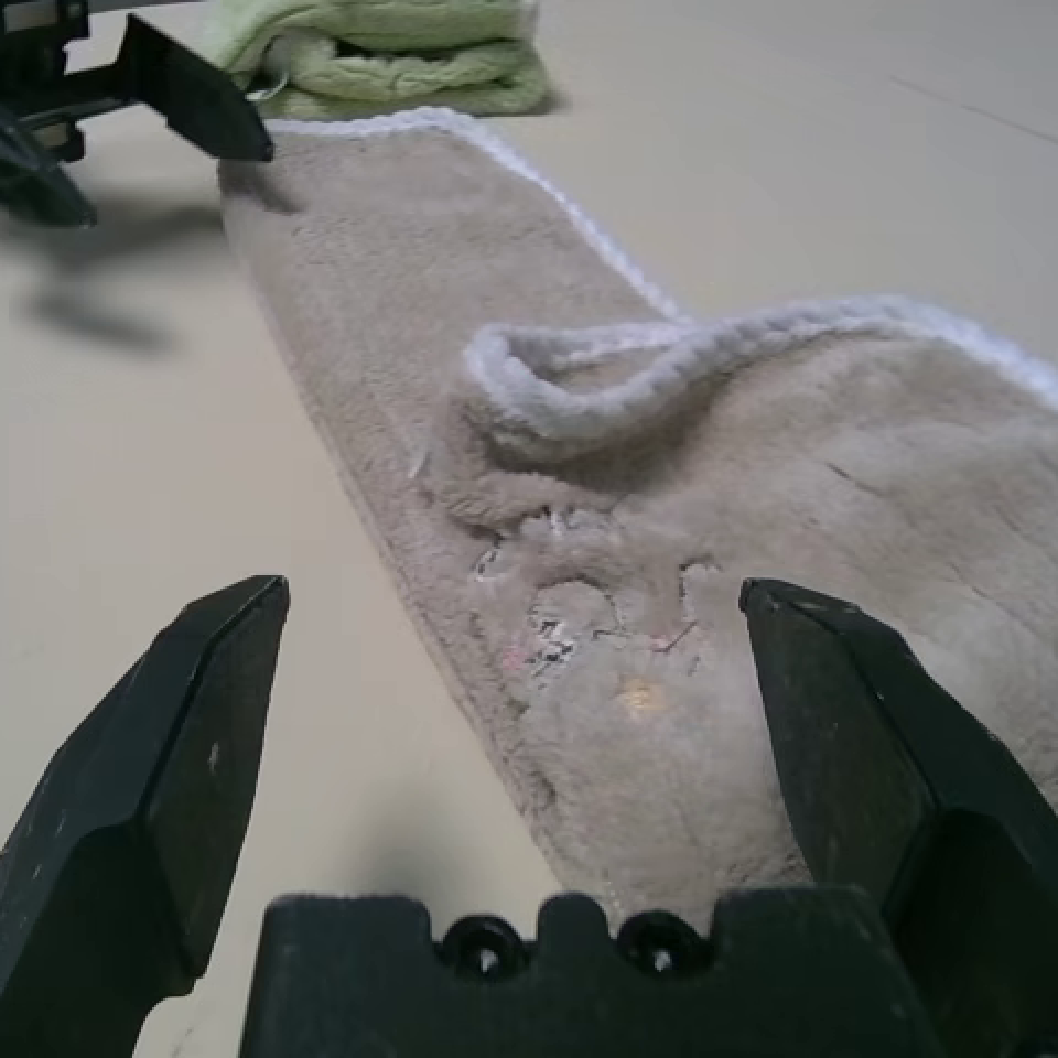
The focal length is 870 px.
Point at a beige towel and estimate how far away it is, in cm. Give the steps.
Location: (576, 461)
Opposite edges: (410, 605), (972, 324)
Size in the image = √((972 − 410)² + (605 − 324)²) = 628 px
Actual size ≈ 13.1 cm
Distance from the camera = focal length × actual size / size in the image = 870 × 13.1 / 628 = 18.1 cm
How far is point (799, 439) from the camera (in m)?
0.173
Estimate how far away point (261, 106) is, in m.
0.400
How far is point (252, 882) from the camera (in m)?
0.142
